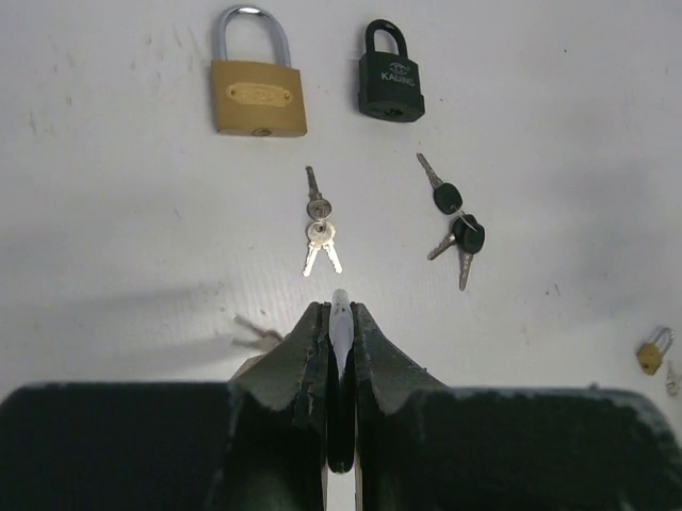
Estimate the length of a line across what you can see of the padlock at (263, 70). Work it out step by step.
True size ≈ 6.0 cm
Endpoints: (212, 75), (292, 68)
Apparent size = √((292 - 212)² + (75 - 68)²) = 80 px
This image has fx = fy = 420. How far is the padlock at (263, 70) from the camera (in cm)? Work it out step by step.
Distance = focal length · true size / apparent size = 420 · 6.0 / 80 = 31.5 cm
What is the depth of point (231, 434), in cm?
3.9
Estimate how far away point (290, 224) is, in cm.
31.9
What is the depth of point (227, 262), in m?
0.296
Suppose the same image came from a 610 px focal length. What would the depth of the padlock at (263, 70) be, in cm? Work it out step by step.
Distance = focal length · true size / apparent size = 610 · 6.0 / 80 = 45.8 cm
